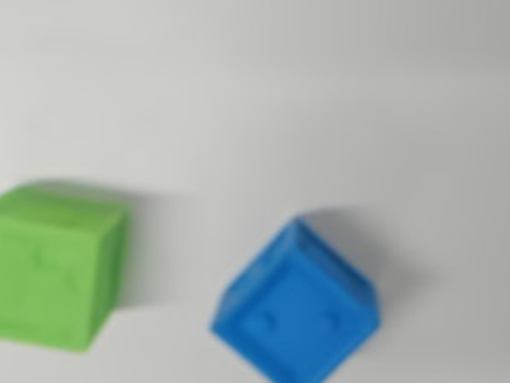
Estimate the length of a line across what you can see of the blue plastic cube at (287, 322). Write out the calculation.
True span ~ 6.4 cm
Endpoints: (249, 362), (345, 262)
Span in pixels = sqrt((345 - 249)**2 + (362 - 262)**2) = 139 px
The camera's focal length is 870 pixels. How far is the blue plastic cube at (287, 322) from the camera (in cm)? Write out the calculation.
Distance = focal length * true span / span in pixels = 870 * 6.4 / 139 = 40.1 cm
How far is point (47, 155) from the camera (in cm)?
40.8
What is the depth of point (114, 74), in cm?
39.8
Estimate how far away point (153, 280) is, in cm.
42.3
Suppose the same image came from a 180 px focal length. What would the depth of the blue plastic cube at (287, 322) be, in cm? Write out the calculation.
Distance = focal length * true span / span in pixels = 180 * 6.4 / 139 = 8.3 cm
